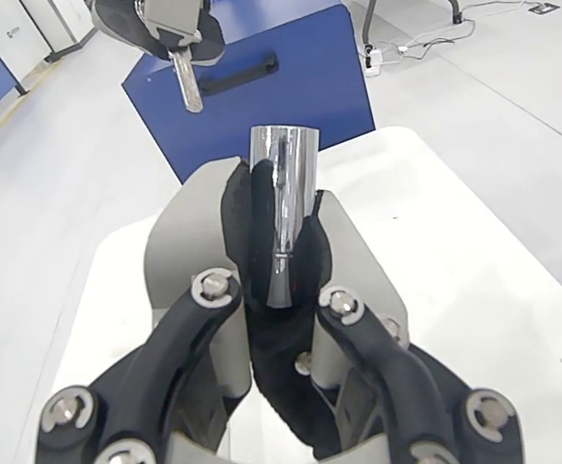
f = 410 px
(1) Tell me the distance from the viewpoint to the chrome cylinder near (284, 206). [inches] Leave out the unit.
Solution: 4.7
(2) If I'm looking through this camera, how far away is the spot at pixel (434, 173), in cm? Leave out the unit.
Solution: 57.9
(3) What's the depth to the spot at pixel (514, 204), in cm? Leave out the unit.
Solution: 127.4
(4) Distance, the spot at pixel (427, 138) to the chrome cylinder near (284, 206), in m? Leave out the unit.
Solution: 1.689
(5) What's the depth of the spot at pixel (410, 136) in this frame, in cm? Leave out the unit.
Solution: 66.1
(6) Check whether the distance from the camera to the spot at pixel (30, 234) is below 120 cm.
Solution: no
